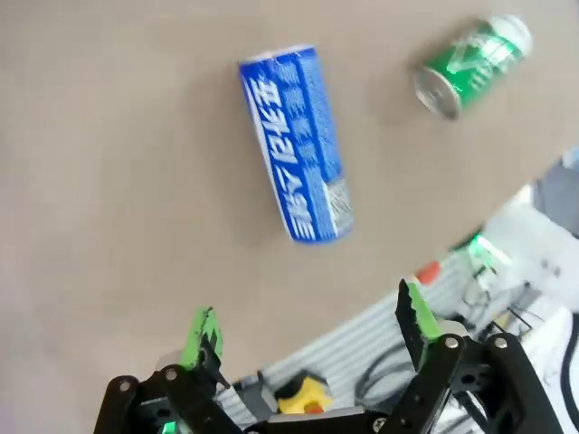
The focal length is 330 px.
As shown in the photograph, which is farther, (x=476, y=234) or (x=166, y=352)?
(x=476, y=234)

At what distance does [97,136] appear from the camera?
7.77 inches

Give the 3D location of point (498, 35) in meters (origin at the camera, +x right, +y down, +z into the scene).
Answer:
(0.181, -0.162, 0.210)

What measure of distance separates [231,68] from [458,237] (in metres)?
0.30

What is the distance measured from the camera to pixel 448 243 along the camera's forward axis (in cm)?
34.9

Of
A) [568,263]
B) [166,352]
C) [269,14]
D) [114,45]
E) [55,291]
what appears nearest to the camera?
[114,45]

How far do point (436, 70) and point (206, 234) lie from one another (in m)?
0.22

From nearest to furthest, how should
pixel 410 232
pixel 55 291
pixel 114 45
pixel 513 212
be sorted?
pixel 114 45, pixel 55 291, pixel 410 232, pixel 513 212

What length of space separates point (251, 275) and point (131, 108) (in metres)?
0.17

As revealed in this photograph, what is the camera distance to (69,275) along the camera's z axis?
22.8 cm

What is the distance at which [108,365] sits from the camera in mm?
275

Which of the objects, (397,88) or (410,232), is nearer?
(397,88)

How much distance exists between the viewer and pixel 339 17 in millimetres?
215

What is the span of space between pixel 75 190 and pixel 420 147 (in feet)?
0.96

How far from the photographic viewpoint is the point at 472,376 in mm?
91

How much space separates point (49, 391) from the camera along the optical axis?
266mm

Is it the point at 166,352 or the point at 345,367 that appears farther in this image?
the point at 345,367

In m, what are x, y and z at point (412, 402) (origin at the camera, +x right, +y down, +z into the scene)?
(0.032, 0.048, 0.073)

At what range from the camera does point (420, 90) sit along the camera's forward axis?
0.26 m

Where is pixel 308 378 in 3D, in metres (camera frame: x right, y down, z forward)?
(0.032, 0.282, 0.545)

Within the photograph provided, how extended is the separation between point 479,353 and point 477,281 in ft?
1.93

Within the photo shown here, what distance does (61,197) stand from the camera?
20.4cm

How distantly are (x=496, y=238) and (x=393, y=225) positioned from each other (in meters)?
0.32
